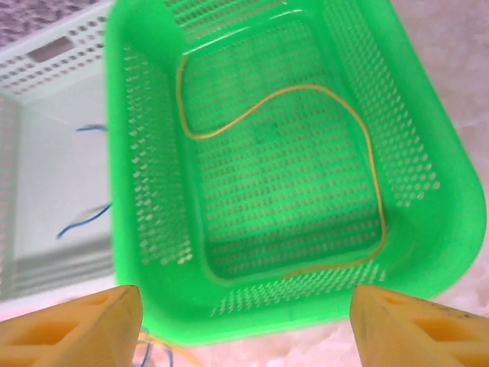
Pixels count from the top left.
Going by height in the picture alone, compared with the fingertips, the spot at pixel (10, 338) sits lower.
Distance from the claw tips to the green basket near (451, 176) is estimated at 16.6 cm.
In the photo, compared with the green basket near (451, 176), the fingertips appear lower.
